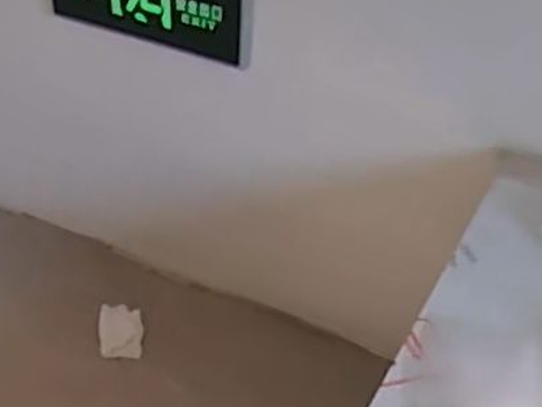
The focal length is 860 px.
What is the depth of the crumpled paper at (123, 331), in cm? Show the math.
Opposite edges: (121, 304), (121, 358)
Actual span ≈ 9.2 cm
Span in pixels = 358 - 304 = 54 px
Depth = focal length × actual span / span in pixels = 860 × 9.2 / 54 = 146.5 cm
